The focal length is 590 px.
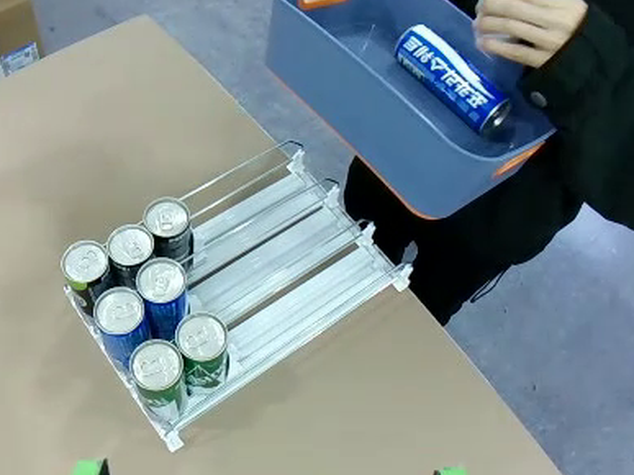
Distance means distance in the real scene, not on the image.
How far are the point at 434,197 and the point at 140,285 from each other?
30.3 cm

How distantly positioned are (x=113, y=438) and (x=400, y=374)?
358mm

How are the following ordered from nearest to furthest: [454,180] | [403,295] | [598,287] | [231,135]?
[454,180], [403,295], [231,135], [598,287]

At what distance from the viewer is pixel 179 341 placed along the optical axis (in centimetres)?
55.4

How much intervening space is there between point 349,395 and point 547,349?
135.0 cm

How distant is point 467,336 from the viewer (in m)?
1.798

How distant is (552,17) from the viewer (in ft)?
1.640

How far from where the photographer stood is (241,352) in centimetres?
69.9

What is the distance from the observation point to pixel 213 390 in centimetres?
66.5

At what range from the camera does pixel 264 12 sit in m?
2.353

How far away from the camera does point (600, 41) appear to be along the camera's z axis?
0.502 metres

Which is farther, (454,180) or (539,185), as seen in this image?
(539,185)

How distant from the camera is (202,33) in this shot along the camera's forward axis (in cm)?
223.0

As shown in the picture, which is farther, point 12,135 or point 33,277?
point 12,135

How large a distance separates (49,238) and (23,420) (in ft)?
0.829

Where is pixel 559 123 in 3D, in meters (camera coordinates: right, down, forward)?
(0.247, -0.120, 0.563)

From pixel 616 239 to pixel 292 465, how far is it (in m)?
1.906

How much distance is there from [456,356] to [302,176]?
330 mm

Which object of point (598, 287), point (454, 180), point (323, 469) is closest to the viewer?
point (454, 180)

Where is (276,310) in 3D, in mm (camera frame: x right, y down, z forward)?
(-51, 91, 734)

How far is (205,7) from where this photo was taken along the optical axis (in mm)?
2316

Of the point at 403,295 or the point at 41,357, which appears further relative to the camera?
the point at 403,295

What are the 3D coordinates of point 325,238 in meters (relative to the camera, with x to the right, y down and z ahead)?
(0.011, 0.001, 0.799)
